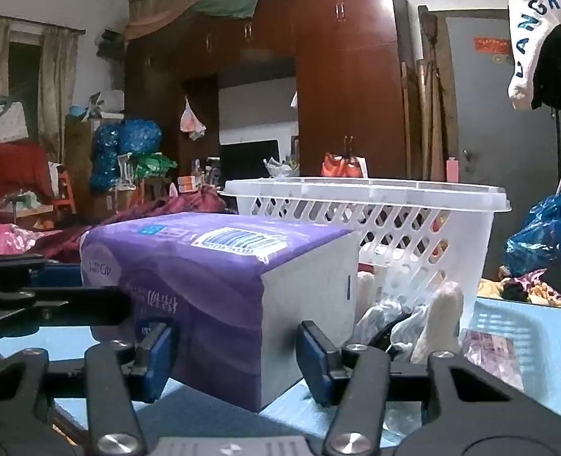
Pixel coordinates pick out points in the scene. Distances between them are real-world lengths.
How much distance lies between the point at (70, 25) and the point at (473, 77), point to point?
Roughly 383.2 centimetres in a straight line.
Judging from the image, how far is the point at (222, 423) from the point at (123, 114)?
Just about 396.2 centimetres.
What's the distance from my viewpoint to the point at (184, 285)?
About 13.9 centimetres from the camera.
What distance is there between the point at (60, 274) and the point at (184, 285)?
Looks like 12.5 centimetres.
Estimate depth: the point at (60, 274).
21.5 centimetres or so.
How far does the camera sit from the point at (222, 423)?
Somewhere near 22.1 centimetres.
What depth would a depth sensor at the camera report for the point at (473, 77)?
Roughly 239.6 centimetres.
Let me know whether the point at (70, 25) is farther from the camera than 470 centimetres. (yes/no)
no
